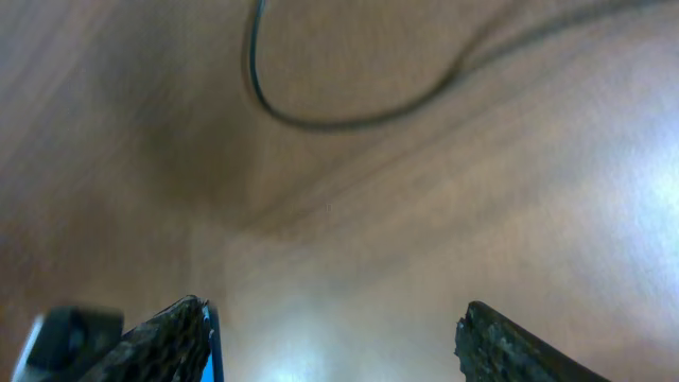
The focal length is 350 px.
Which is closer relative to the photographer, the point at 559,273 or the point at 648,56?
the point at 648,56

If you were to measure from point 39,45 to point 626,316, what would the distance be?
0.567 metres

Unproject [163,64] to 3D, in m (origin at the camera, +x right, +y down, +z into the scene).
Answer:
(-0.155, -0.113, 0.307)

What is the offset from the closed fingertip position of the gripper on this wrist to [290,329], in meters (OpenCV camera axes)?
(-0.044, 0.100, 0.237)

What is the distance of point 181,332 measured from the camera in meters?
0.081

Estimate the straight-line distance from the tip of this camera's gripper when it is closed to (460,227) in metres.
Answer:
0.189

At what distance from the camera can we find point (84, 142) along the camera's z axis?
36.0 centimetres

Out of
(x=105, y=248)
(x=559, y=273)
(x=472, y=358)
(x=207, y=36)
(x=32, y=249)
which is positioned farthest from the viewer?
(x=32, y=249)

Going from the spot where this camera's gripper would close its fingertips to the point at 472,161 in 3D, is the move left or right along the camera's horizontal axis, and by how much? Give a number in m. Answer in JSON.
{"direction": "right", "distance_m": 0.097}

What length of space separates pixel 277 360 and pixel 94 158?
28.3 centimetres

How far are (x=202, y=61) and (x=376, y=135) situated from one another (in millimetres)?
164

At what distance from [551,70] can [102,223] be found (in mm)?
443

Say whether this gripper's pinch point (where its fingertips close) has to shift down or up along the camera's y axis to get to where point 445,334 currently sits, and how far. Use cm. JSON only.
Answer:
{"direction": "down", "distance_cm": 8.5}

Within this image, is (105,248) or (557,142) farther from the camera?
(105,248)

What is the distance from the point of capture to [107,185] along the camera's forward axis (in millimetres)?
364

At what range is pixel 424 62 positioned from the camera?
239 millimetres

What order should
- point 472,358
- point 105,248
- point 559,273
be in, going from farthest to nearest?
1. point 105,248
2. point 559,273
3. point 472,358

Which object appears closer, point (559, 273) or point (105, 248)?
point (559, 273)

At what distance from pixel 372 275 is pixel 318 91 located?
0.156 meters

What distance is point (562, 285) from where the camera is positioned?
0.246 metres

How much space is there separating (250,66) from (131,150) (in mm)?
161

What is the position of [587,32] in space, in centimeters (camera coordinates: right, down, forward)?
(15.2, -9.6, 20.7)

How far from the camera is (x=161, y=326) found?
0.074 m

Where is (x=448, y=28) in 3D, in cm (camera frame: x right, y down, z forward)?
(7.5, -10.9, 23.0)

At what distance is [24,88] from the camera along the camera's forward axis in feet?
1.209

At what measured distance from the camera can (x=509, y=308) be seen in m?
0.262

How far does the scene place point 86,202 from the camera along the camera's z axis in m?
0.380
